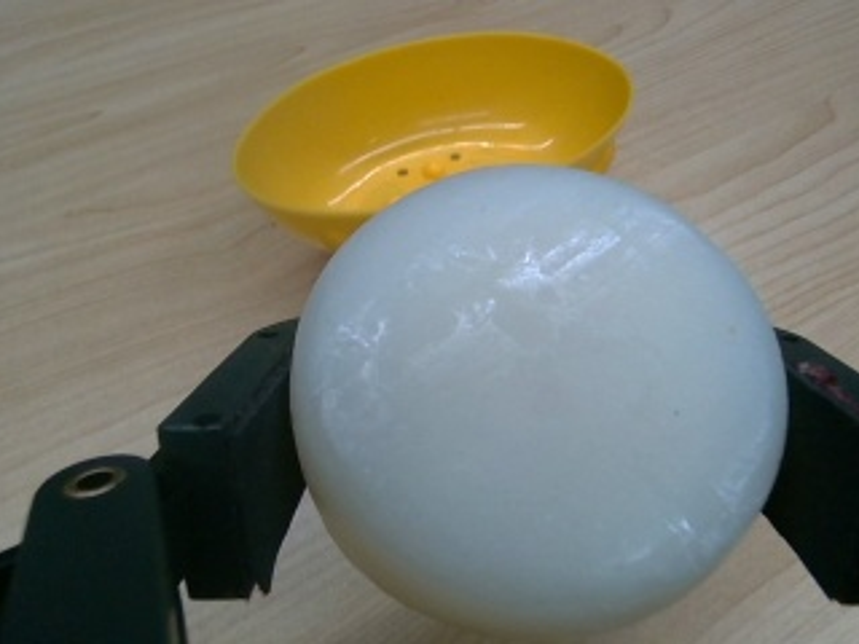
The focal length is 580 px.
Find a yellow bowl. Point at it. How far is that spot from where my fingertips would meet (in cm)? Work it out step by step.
Where the fingertips would meet: at (511, 361), depth ≈ 11.4 cm
Yellow bowl: at (444, 105), depth ≈ 20.7 cm
Forward = object depth - fingertip depth = 20.7 - 11.4 = 9.3 cm
Right of the fingertips ≈ -1.6 cm
Down from the fingertips ≈ -8.5 cm
Straight-line distance = √(forward² + right² + down²) = √(9.3² + (-1.6)² + (-8.5)²) = 12.7 cm
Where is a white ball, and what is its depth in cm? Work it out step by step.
Position in the image: (538, 382)
Opposite edges: (293, 401), (785, 401)
Size in the image = 785 - 293 = 492 px
True size ≈ 6.1 cm
Distance = focal length × true size / size in the image = 580 × 6.1 / 492 = 7.2 cm
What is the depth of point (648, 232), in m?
0.076
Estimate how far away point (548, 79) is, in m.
0.204
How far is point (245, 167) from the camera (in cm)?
16.8
